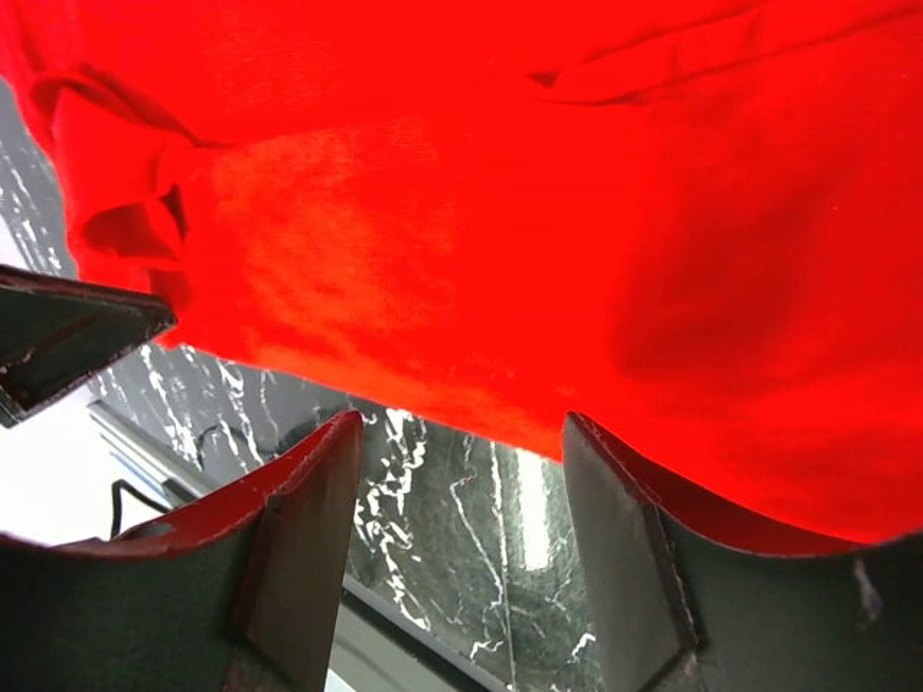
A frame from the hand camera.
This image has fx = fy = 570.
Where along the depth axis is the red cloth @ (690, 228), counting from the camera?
0.127 m

